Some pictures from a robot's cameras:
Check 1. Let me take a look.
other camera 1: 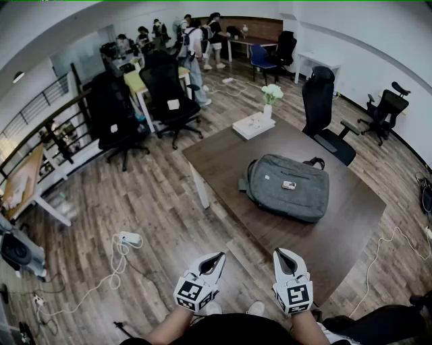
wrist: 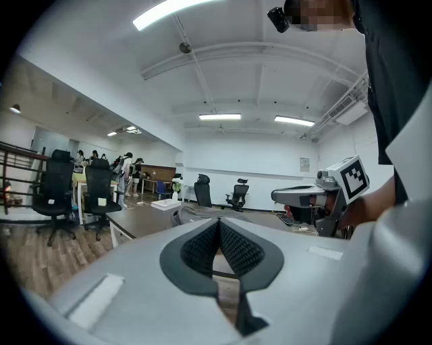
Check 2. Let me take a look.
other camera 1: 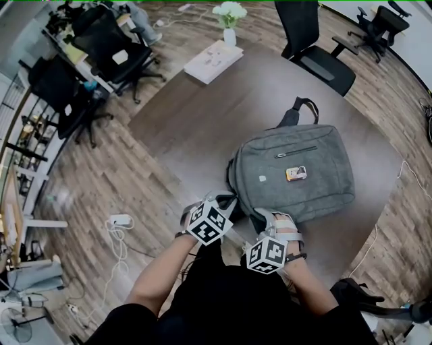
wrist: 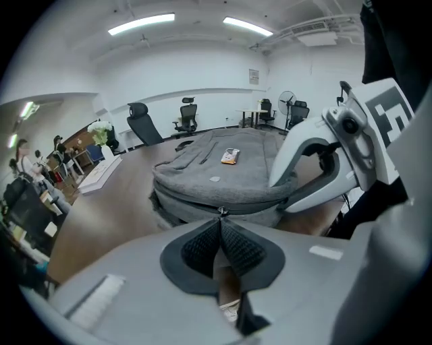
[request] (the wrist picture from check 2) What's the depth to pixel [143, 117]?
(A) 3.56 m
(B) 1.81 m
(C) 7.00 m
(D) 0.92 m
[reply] D
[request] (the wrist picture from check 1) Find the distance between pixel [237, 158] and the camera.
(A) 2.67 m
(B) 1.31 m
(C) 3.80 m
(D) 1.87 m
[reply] C
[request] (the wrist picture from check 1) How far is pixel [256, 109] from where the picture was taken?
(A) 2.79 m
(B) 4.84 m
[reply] A
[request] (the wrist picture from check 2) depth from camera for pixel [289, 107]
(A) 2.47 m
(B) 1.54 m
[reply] A
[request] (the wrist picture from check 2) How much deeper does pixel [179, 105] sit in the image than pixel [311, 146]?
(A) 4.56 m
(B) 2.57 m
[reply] B
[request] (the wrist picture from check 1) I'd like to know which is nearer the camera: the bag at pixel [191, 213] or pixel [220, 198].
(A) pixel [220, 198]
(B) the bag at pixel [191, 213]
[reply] B
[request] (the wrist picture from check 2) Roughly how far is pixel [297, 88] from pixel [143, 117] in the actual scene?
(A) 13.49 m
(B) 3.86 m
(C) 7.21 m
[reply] B
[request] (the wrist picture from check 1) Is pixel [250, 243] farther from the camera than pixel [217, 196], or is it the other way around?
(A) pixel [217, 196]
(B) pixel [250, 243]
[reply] A
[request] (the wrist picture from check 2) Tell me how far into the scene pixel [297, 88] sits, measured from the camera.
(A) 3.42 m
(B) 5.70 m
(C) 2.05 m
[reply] C
